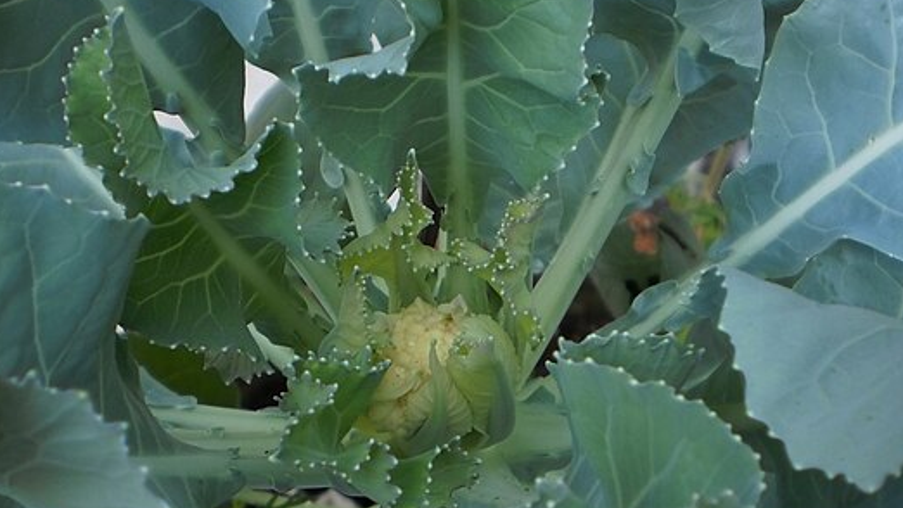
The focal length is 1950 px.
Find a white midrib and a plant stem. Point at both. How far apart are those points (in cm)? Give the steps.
White midrib: at (454, 87), depth ≈ 68.1 cm
Plant stem: at (606, 196), depth ≈ 73.0 cm
Difference across the image ≈ 6.7 cm
Depth difference = 73.0 − 68.1 = 4.9 cm
Distance = √(difference across the image² + depth difference²) = √(6.7² + 4.9²) = 8.3 cm
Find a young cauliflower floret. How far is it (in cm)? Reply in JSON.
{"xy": [440, 377], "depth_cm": 64.0}
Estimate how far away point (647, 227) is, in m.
0.948
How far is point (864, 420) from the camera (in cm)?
53.2
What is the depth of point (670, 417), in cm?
54.6
